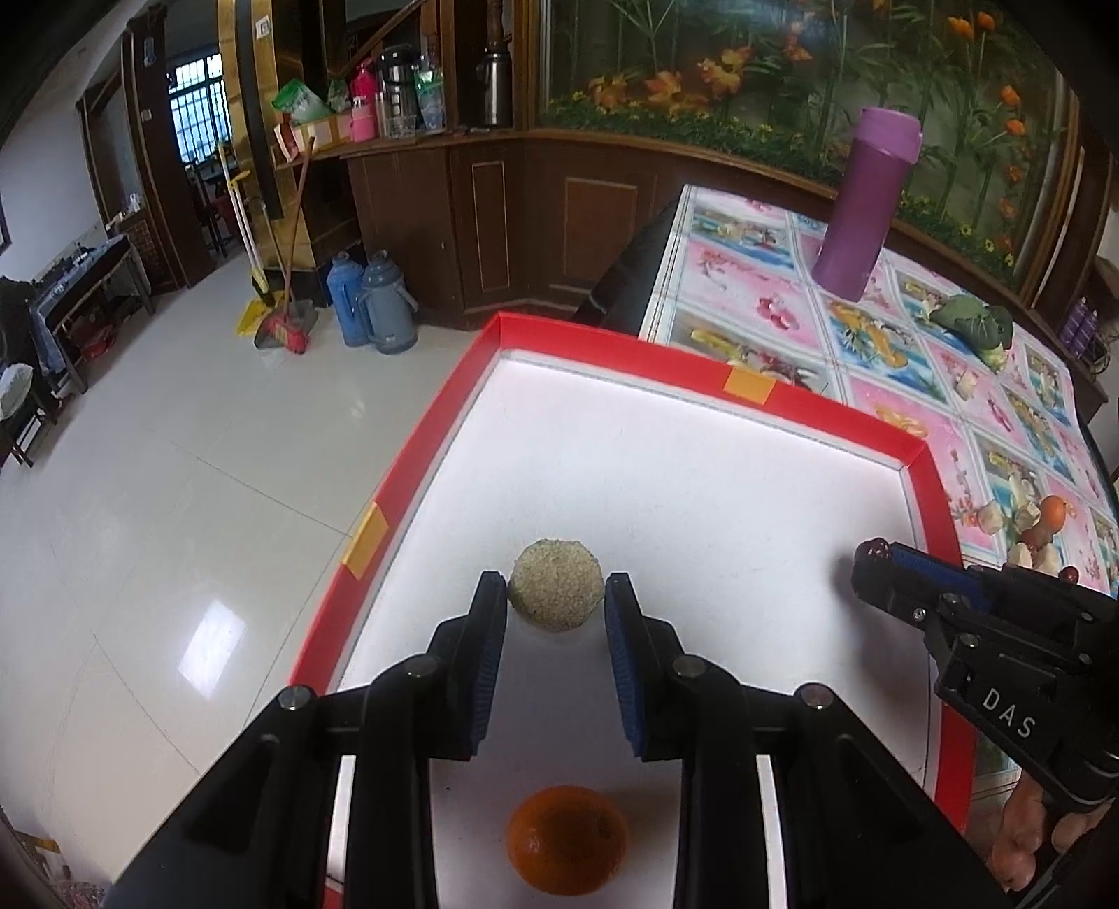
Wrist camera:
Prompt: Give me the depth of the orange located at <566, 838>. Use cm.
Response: 8.1 cm

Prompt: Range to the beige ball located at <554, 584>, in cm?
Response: 11.7 cm

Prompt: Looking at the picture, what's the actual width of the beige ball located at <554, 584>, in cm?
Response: 2.7 cm

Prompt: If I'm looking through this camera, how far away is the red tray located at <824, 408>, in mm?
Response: 196 mm

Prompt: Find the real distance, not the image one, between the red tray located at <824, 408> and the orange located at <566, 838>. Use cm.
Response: 22.2 cm

